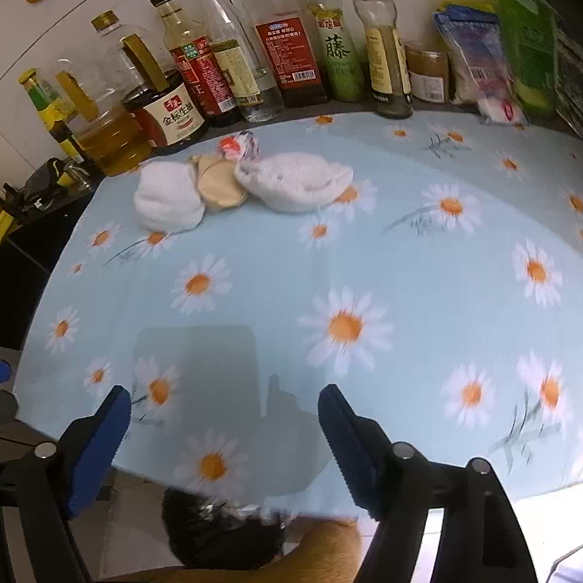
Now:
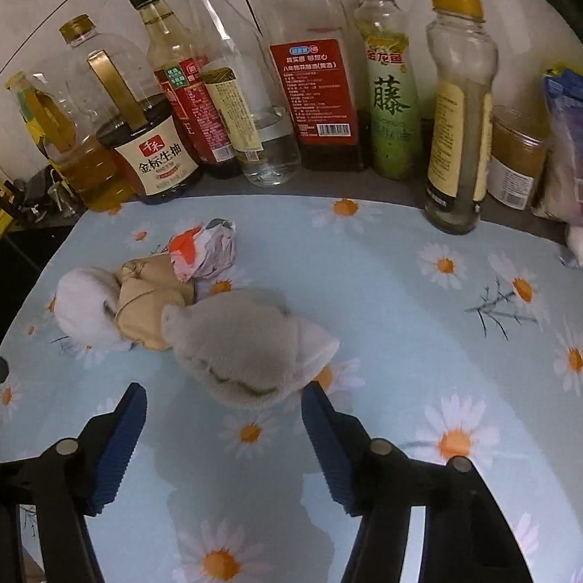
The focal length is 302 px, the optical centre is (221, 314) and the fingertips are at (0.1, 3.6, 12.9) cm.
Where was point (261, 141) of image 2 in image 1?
[258, 88]
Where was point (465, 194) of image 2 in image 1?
[398, 92]
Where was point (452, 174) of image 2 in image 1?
[386, 80]
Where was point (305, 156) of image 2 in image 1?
[286, 99]
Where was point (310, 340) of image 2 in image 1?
[335, 168]
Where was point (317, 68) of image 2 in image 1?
[288, 36]
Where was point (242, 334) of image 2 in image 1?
[302, 160]
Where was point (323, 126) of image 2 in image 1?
[297, 74]
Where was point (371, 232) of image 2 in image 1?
[346, 127]
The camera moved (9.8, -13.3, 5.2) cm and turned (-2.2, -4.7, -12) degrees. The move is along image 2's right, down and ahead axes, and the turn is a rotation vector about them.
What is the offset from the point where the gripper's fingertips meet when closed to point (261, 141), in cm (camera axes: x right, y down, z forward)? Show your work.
Same point in image 1: (258, 88)
Lens distortion: too large to triangulate
Estimated depth ≈ 24.1 cm
Right of the camera ≈ 3.7 cm
Down from the camera ≈ -15.7 cm
Offset = (right, down, depth) − fingertips = (3.7, -15.7, 24.1) − (0.1, 3.6, 12.9) = (3.6, -19.3, 11.2) cm
Between the fingers? no
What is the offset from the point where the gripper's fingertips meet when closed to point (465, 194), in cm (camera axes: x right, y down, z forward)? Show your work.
Same point in image 1: (398, 92)
Lens distortion: too large to triangulate
Estimated depth ≈ 15.2 cm
Right of the camera ≈ 17.8 cm
Down from the camera ≈ -8.7 cm
Offset = (right, down, depth) − fingertips = (17.8, -8.7, 15.2) − (0.1, 3.6, 12.9) = (17.7, -12.3, 2.3) cm
Between the fingers? no
